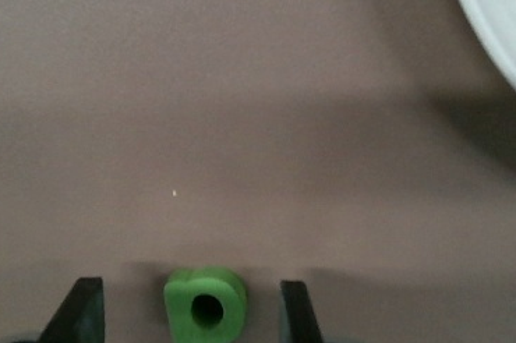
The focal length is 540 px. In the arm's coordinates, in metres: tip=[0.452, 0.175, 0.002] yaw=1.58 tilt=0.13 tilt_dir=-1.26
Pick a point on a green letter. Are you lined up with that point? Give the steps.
Green letter: at (200, 317)
Going straight down, the gripper lands at: (195, 304)
Gap right in the picture ~ 0.000 m
Gap up in the picture ~ -0.006 m
Picture right, in the arm's axes = (cos(yaw), sin(yaw)) = (cos(1.58), sin(1.58)) = (-0.009, 1.000)
Picture up, in the arm's axes = (-sin(yaw), cos(yaw)) = (-1.000, -0.009)
Move = gap right * picture right + gap up * picture up = 0.000 * (-0.009, 1.000) + (-0.006) * (-1.000, -0.009) = (0.006, 0.000) m
New position = tip + move = (0.452, 0.175) + (0.006, 0.000) = (0.458, 0.175) m
Distance to move = sqrt(0.006**2 + 0.000**2) = 0.006 m
Lined up (within 0.02 m)? 0.006 < 0.02, so yes
